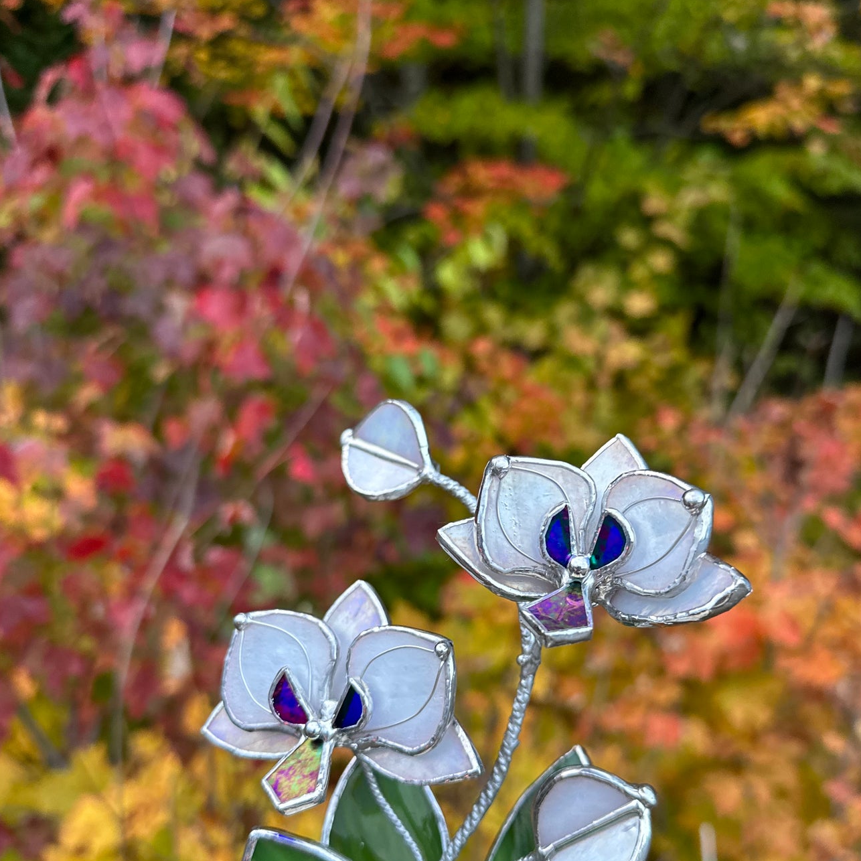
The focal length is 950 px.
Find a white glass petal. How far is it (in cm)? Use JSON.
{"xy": [682, 600], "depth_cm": 23.0}
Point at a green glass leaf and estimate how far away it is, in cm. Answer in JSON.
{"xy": [391, 853], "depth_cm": 30.7}
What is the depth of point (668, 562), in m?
0.229
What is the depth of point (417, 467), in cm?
26.2
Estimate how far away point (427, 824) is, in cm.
30.7
